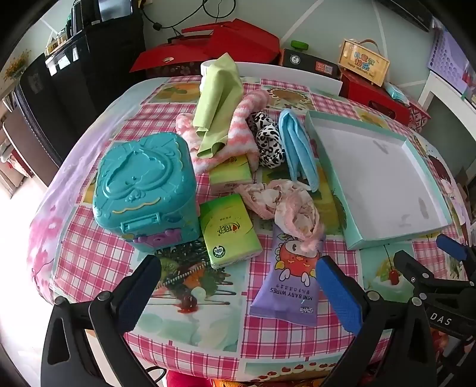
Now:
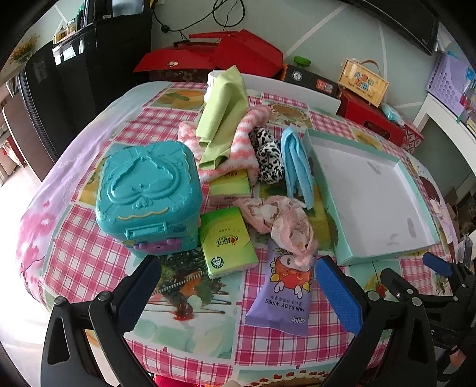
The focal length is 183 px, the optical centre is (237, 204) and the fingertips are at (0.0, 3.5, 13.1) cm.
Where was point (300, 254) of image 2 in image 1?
[306, 240]
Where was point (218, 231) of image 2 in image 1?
[219, 220]
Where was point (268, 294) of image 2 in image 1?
[273, 283]
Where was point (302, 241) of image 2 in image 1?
[307, 226]
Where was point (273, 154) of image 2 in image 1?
[272, 137]
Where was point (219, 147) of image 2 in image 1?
[216, 135]
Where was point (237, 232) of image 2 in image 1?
[238, 219]
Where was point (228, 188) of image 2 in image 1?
[228, 176]
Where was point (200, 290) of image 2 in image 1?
[204, 281]
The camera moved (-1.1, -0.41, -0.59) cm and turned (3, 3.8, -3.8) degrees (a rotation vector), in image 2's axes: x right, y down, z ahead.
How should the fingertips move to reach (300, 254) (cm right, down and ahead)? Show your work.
In image 1: (306, 240)
Lens distortion: too large to triangulate
Estimated depth ≈ 15.6 cm
Right of the camera ≈ 5.8 cm
Down from the camera ≈ 4.6 cm
Offset = (right, down, depth) - fingertips = (5.8, 4.6, 15.6) - (0.0, 3.5, 13.1) = (5.8, 1.1, 2.5) cm
Between the fingers? no
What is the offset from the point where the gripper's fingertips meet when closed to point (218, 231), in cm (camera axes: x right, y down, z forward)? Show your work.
In image 1: (219, 220)
Lens distortion: small
With the camera's turn undone = (219, 220) rotated by (-3, -3.8, 3.8) degrees = (205, 228)
Disparity in x = 205 - 218 = -13 px
Pixels from centre = 205 - 237 = -32 px
Depth = (focal length × move right - pixels from centre × move ahead) / disparity = (183 × (-1.1) - (-32) × (-0.59)) / (-13) = (-201.3 - 18.88) / (-13) = -220.18 / (-13) = 16.9 cm
Right of the camera = (x - centre x) × depth / focal length = (218 - 237) × 16.9 / 183 = -1.8 cm
Down from the camera = (y - centre y) × depth / focal length = (231 - 204) × 16.9 / 183 = 2.5 cm
Offset = (right, down, depth) - fingertips = (-1.8, 2.5, 16.9) - (0.0, 3.5, 13.1) = (-1.8, -1.0, 3.8) cm
Between the fingers? no
